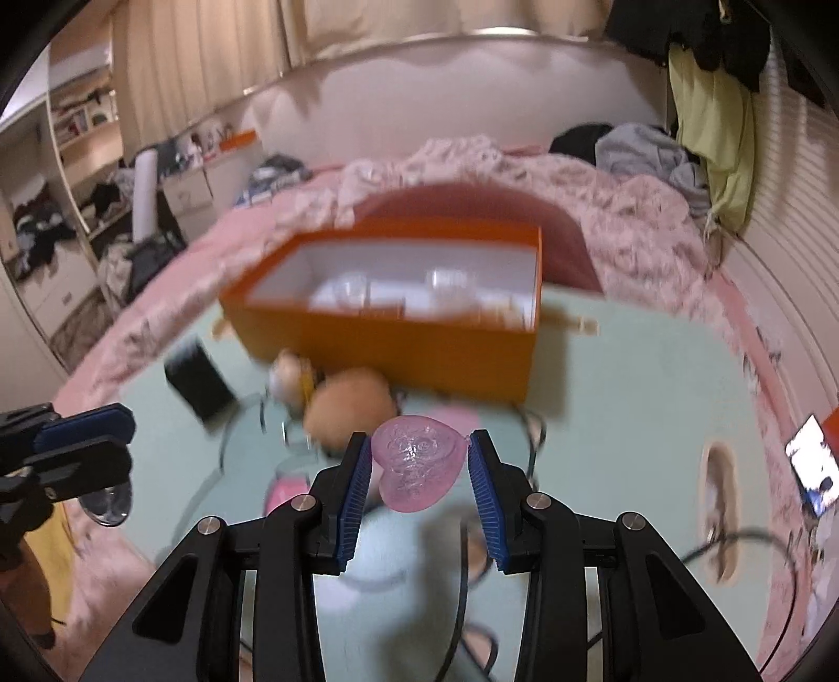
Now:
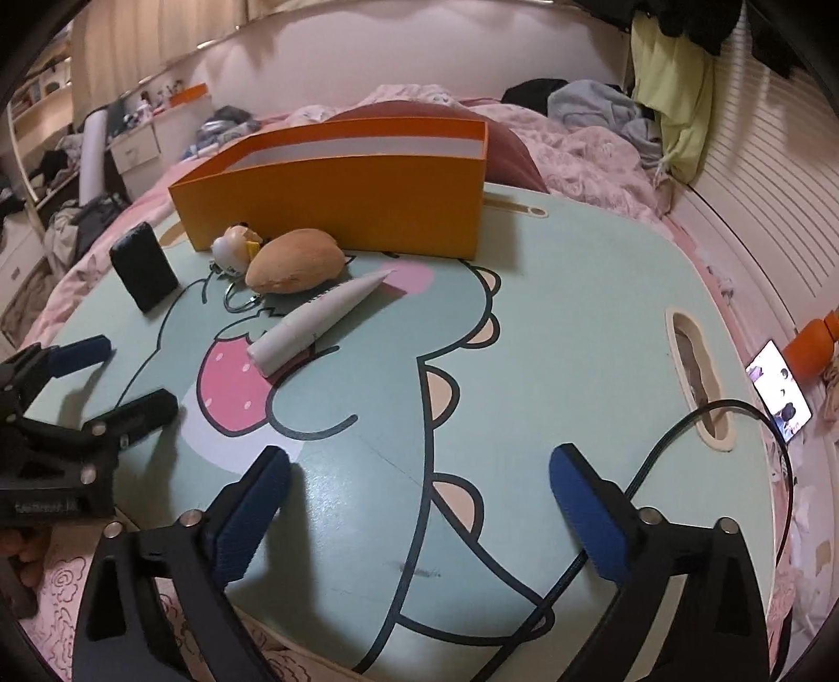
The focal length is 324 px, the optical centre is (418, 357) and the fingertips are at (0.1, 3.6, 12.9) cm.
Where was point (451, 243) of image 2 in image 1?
[502, 388]
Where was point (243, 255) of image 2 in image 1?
[299, 396]
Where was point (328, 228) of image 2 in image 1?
[380, 367]
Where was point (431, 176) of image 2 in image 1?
[481, 338]
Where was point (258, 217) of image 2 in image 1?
[310, 340]
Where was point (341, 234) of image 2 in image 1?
[393, 371]
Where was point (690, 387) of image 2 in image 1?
[711, 523]
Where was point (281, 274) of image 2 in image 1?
[337, 433]
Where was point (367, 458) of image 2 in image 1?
[410, 615]
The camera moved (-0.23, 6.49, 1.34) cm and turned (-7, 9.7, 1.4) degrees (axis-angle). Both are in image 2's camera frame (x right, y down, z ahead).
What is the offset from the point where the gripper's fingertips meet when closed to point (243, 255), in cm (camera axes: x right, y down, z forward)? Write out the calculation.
In image 1: (299, 396)
Lens distortion: too large to triangulate
Estimated depth ≈ 17.1 cm
Right of the camera ≈ -10.8 cm
Down from the camera ≈ -6.3 cm
Offset = (right, down, depth) - fingertips = (-10.8, -6.3, 17.1) - (0.1, 3.6, 12.9) = (-10.9, -9.9, 4.2) cm
Between the fingers? no
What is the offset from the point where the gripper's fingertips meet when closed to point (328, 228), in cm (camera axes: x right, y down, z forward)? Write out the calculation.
In image 1: (380, 367)
Lens distortion: too large to triangulate
Estimated depth ≈ 18.8 cm
Right of the camera ≈ -5.7 cm
Down from the camera ≈ -8.1 cm
Offset = (right, down, depth) - fingertips = (-5.7, -8.1, 18.8) - (0.1, 3.6, 12.9) = (-5.8, -11.7, 5.9) cm
Between the fingers? no
